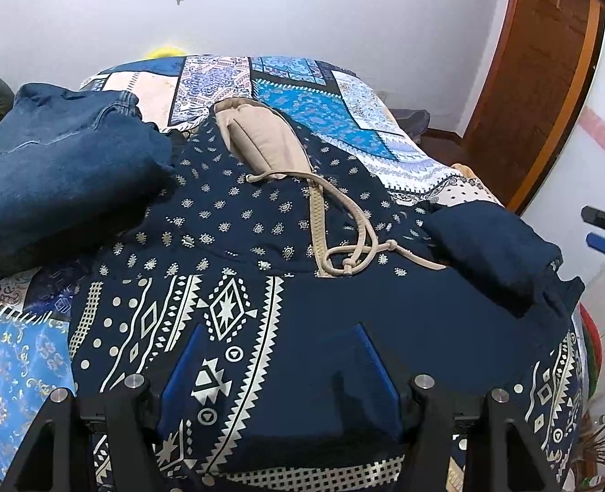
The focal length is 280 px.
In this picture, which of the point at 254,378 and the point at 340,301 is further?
the point at 340,301

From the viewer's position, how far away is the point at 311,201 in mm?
239

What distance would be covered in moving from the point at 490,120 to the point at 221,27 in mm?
1805

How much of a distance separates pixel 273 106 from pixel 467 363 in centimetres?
53.2

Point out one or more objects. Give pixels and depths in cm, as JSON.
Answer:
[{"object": "patterned navy hoodie", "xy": [234, 290], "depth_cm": 19.3}, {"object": "patchwork quilt", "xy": [307, 100], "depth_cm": 54.0}, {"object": "folded sleeve", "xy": [496, 254], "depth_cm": 20.8}]

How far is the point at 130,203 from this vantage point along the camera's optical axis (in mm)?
188

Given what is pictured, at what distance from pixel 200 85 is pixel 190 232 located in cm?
45.5

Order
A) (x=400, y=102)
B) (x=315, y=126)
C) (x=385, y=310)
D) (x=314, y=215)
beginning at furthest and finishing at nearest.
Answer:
(x=400, y=102)
(x=315, y=126)
(x=314, y=215)
(x=385, y=310)

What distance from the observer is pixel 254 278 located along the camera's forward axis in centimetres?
20.2

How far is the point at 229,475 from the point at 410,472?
11.2 cm

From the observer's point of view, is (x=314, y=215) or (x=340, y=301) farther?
(x=314, y=215)

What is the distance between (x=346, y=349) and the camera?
0.580ft

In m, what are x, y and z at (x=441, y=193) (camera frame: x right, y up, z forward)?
(0.203, 0.077, 0.363)

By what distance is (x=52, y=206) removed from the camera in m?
0.14

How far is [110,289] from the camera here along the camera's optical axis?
0.578 ft

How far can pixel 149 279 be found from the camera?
0.601 feet

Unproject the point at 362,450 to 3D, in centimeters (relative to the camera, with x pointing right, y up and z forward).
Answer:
(3.5, -11.0, 11.9)

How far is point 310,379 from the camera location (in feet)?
0.52
